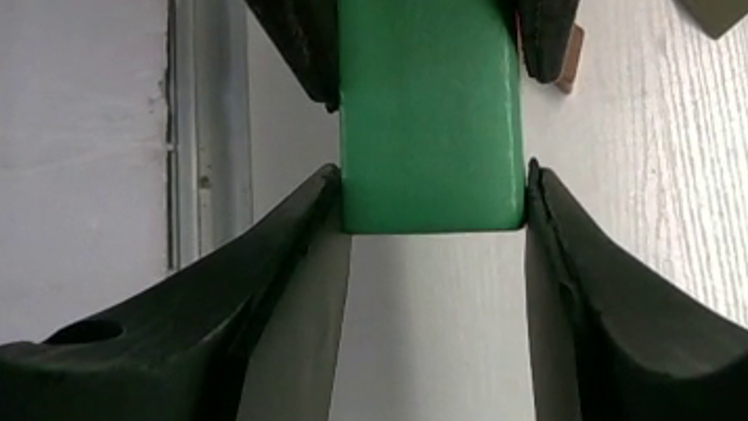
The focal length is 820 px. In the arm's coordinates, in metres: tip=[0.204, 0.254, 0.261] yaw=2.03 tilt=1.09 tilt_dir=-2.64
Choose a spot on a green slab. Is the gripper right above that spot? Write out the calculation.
Green slab: at (430, 76)
Where the gripper would land: (441, 181)
Gap right in the picture ≈ 0.000 m
Gap up in the picture ≈ 0.014 m
Picture right, in the arm's axes = (cos(yaw), sin(yaw)) = (cos(2.03), sin(2.03)) = (-0.443, 0.896)
Picture up, in the arm's axes = (-sin(yaw), cos(yaw)) = (-0.896, -0.443)
Move = gap right * picture right + gap up * picture up = 0.000 * (-0.443, 0.896) + 0.014 * (-0.896, -0.443) = (-0.013, -0.006) m
Target = tip + move = (0.204, 0.254) + (-0.013, -0.006) = (0.191, 0.248) m
Distance to move = sqrt((-0.013)^2 + (-0.006)^2) = 0.014 m
Lined up (within 0.02 m)? 0.014 < 0.02, so yes
